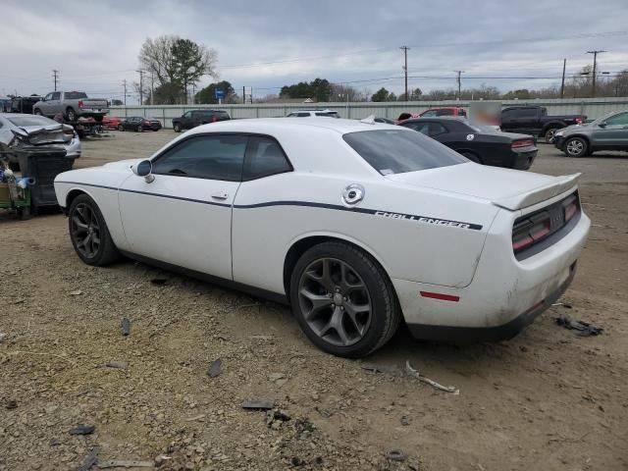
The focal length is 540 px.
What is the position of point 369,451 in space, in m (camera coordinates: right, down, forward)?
(0.26, 1.03, 2.56)

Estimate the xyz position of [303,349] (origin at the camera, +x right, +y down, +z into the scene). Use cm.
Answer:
(-7, 76, 359)

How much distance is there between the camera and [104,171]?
5035 millimetres

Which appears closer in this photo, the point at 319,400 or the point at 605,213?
the point at 319,400

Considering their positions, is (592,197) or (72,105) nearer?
(592,197)

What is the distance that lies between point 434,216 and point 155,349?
204 centimetres

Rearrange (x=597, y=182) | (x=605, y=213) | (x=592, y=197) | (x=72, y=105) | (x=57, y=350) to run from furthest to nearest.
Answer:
(x=72, y=105) > (x=597, y=182) > (x=592, y=197) > (x=605, y=213) > (x=57, y=350)

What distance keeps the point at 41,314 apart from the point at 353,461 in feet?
9.37

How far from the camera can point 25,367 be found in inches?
132

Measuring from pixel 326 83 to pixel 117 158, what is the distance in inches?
2571

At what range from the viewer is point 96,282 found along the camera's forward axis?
485 cm

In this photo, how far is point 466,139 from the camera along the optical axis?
1093cm

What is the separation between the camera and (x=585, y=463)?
2455mm

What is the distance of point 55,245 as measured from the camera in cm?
618

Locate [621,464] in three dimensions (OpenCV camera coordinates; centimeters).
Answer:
(140, 104, 245)

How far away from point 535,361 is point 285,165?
206 centimetres

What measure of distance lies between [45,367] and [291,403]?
1594mm

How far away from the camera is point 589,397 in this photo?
300 cm

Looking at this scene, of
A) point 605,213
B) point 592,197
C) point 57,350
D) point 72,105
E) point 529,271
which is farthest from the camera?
point 72,105

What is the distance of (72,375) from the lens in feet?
10.7

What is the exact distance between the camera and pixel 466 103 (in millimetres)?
36906

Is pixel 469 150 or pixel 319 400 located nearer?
pixel 319 400

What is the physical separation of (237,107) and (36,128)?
37251 millimetres
